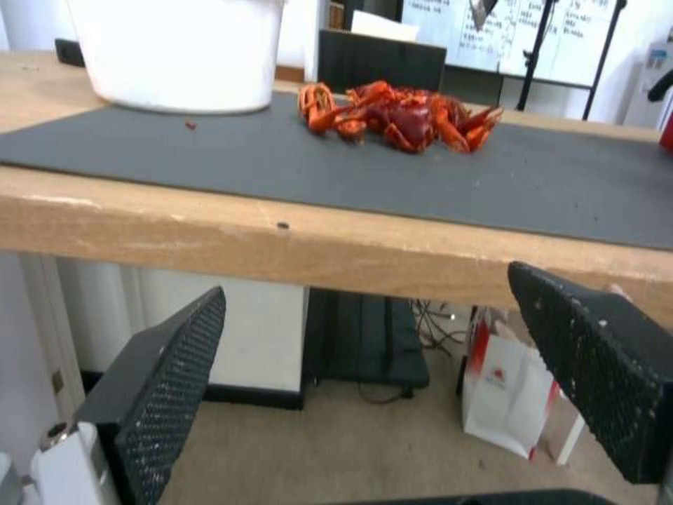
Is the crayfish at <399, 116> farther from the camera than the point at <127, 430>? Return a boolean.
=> true
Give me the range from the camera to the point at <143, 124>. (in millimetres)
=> 282 millimetres
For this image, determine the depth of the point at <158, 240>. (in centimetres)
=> 16.2 centimetres
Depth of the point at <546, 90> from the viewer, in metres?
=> 2.752 metres
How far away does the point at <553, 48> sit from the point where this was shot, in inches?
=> 92.9 inches
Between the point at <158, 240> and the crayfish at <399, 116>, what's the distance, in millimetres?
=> 223 millimetres
